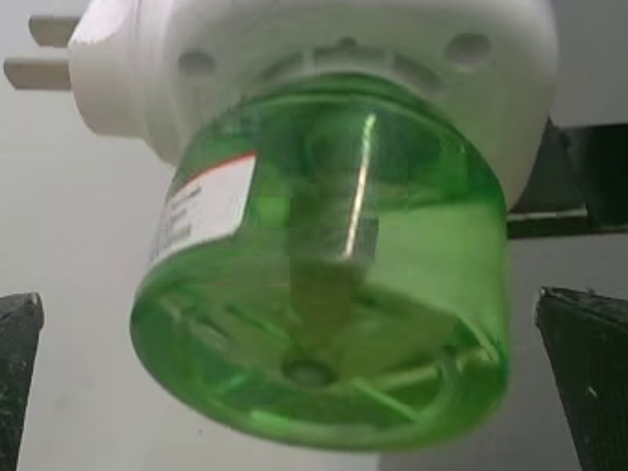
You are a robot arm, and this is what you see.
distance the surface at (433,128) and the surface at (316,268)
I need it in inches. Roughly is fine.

Best guess: 1 in.

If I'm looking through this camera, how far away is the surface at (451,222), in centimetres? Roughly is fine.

The surface at (451,222) sits about 9 cm away.

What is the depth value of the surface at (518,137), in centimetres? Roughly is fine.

About 10 cm.

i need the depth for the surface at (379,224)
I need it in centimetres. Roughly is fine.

Roughly 8 cm from the viewpoint.

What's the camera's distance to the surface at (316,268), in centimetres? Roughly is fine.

I'd estimate 8 cm.

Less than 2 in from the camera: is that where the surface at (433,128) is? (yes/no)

no

